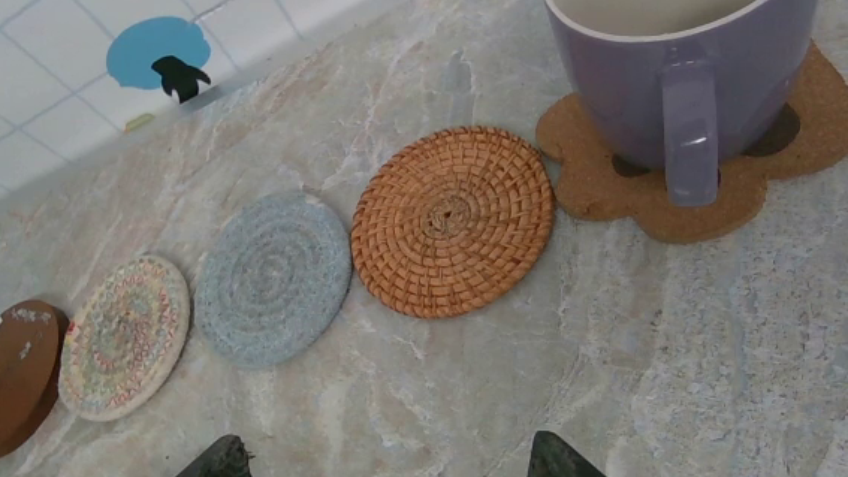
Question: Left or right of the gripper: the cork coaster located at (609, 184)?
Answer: right

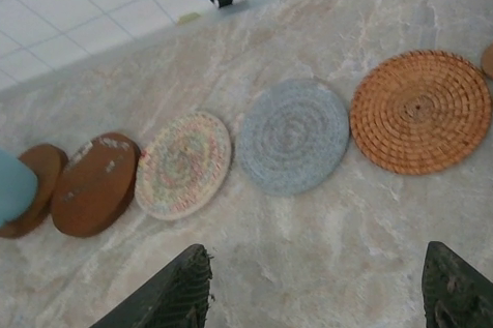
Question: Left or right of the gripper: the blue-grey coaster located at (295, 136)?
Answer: left

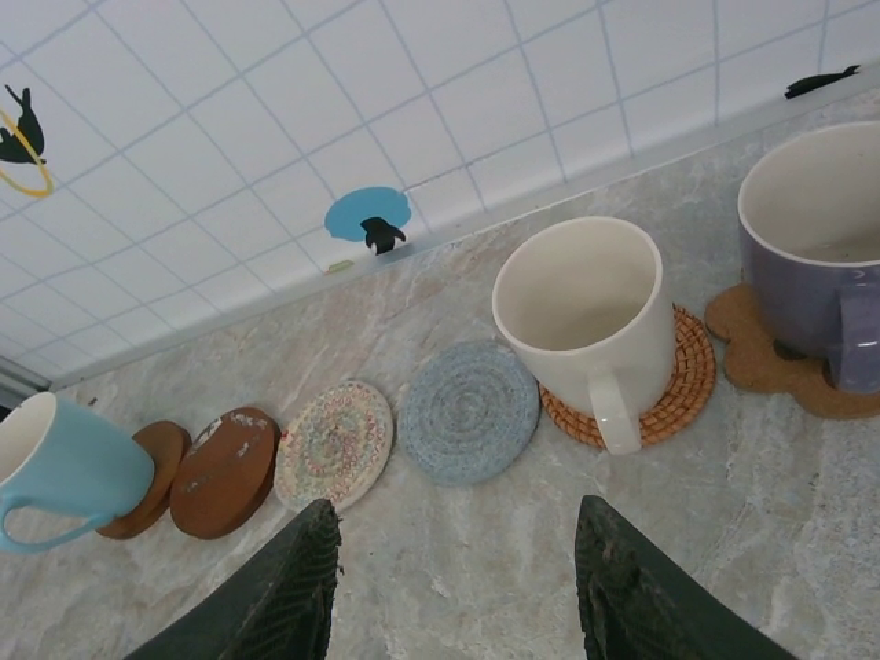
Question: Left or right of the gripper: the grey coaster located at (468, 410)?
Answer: right

